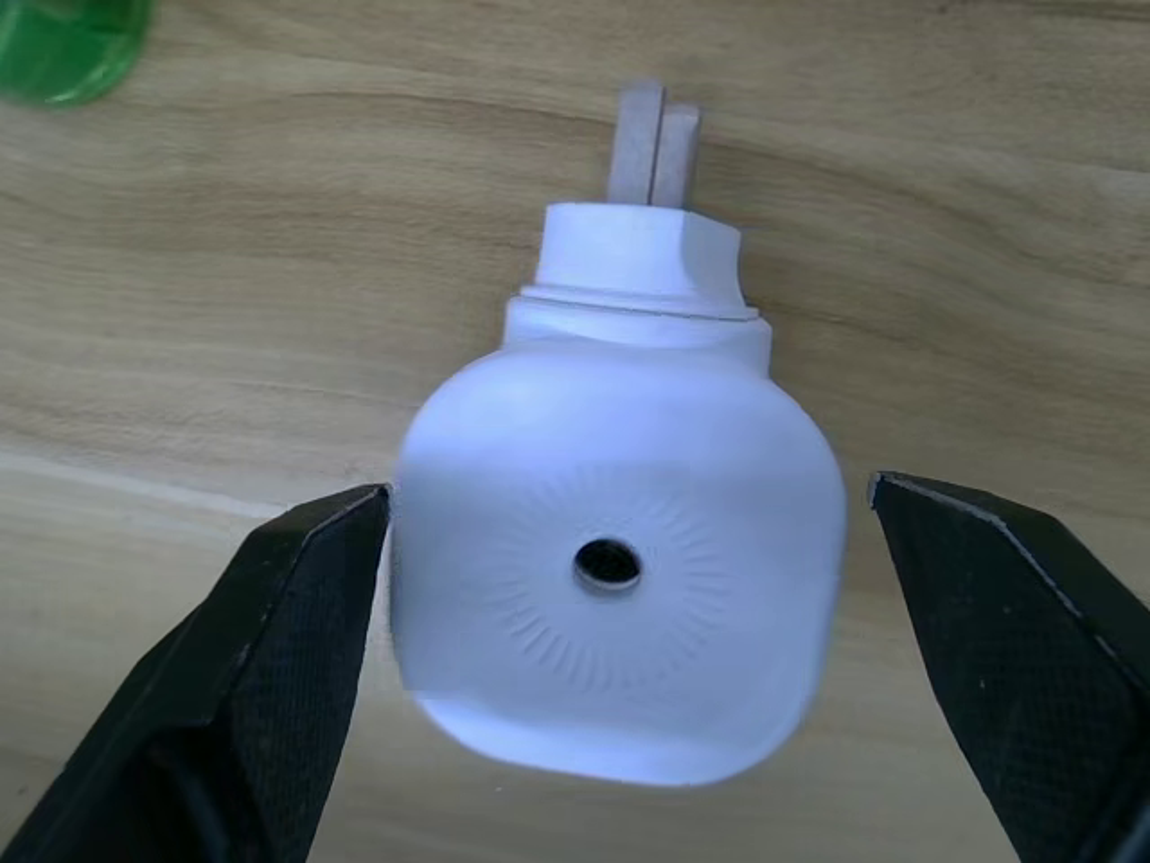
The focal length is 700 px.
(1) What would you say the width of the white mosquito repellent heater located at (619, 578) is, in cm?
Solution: 5.0 centimeters
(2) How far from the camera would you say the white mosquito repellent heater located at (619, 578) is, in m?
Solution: 0.087 meters
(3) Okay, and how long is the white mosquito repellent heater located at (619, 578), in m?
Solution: 0.095 meters
